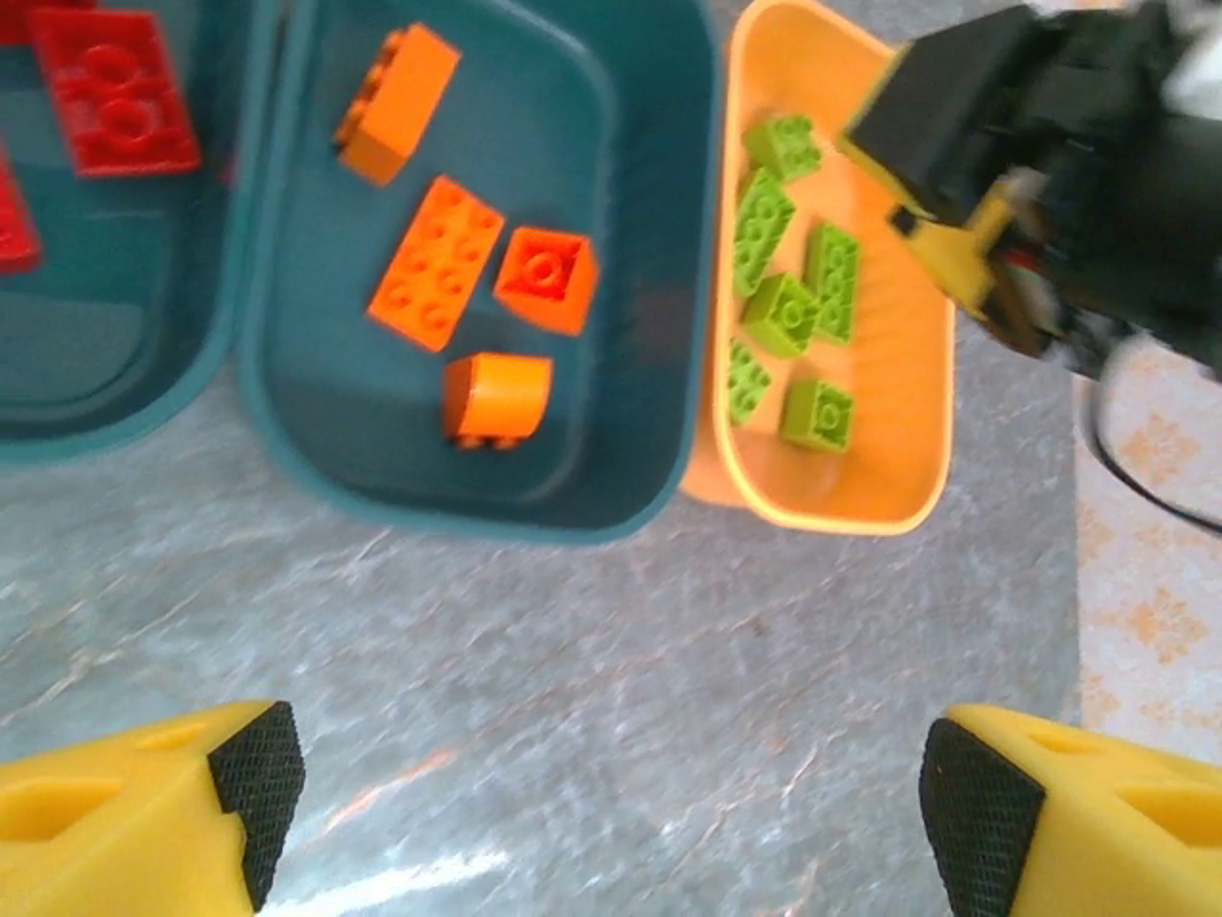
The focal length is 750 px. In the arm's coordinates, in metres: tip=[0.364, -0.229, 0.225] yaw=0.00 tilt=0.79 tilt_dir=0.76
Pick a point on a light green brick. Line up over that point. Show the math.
Light green brick: pixel (816, 421)
Going straight down, the gripper lands at: (264, 593)
Gap right in the picture ~ 0.264 m
Gap up in the picture ~ 0.072 m
Picture right, in the arm's axes = (cos(yaw), sin(yaw)) = (cos(0.00), sin(0.00)) = (1.000, 0.000)
Picture up, in the arm's axes = (-sin(yaw), cos(yaw)) = (0.000, 1.000)
Move = gap right * picture right + gap up * picture up = 0.264 * (1.000, 0.000) + 0.072 * (0.000, 1.000) = (0.264, 0.072) m
Target = tip + move = (0.364, -0.229) + (0.264, 0.072) = (0.628, -0.157) m
Distance to move = sqrt(0.264**2 + 0.072**2) = 0.274 m
Lined up to begin with (within 0.02 m)? 0.274 >= 0.02, so no
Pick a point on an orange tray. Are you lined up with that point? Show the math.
Orange tray: pixel (799, 62)
Going straight down, the gripper lands at: (264, 593)
Gap right in the picture ~ 0.239 m
Gap up in the picture ~ 0.253 m
Picture right, in the arm's axes = (cos(yaw), sin(yaw)) = (cos(0.00), sin(0.00)) = (1.000, 0.000)
Picture up, in the arm's axes = (-sin(yaw), cos(yaw)) = (0.000, 1.000)
Move = gap right * picture right + gap up * picture up = 0.239 * (1.000, 0.000) + 0.253 * (0.000, 1.000) = (0.239, 0.253) m
Target = tip + move = (0.364, -0.229) + (0.239, 0.253) = (0.603, 0.024) m
Distance to move = sqrt(0.239**2 + 0.253**2) = 0.348 m
Lined up (within 0.02 m)? 0.348 >= 0.02, so no
